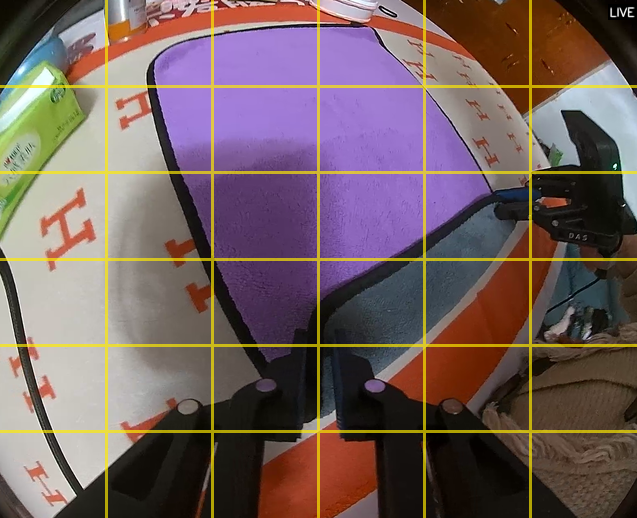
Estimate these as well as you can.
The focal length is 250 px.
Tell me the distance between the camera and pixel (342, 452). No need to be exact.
approx. 127 millimetres
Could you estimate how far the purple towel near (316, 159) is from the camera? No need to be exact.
approx. 162 millimetres
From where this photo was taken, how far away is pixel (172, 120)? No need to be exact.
approx. 135 millimetres
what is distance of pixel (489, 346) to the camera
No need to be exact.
approx. 186 millimetres
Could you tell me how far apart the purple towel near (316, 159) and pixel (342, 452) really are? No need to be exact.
approx. 195 millimetres
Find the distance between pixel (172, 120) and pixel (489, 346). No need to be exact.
approx. 320 millimetres
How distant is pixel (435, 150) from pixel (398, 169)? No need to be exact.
approx. 67 millimetres
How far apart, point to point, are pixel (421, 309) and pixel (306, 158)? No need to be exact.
approx. 123 millimetres
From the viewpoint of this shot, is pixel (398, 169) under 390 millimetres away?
yes
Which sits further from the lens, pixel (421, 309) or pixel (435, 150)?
pixel (435, 150)
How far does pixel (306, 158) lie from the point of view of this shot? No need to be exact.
approx. 160 millimetres
